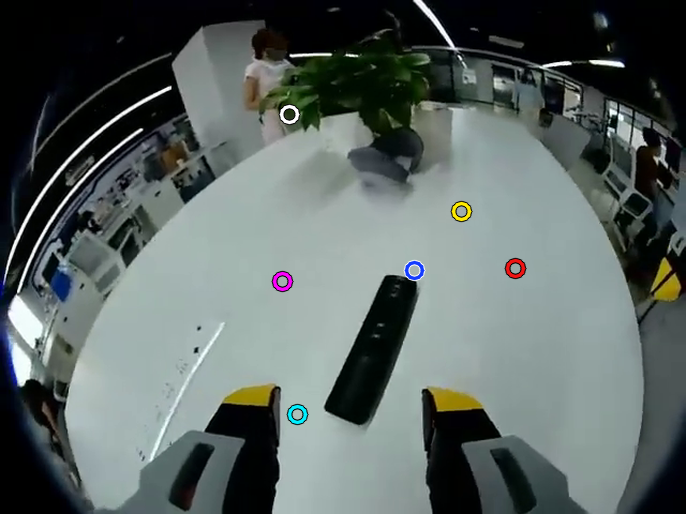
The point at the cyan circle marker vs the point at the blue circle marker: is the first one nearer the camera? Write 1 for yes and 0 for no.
1
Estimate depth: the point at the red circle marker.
Looks like 234 mm.
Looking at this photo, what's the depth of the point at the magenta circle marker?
It's about 286 mm away.
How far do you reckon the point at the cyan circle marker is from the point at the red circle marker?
About 295 mm, straight-line.
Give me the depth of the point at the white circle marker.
That's 314 mm.
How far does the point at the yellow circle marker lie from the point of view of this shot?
319 mm or so.
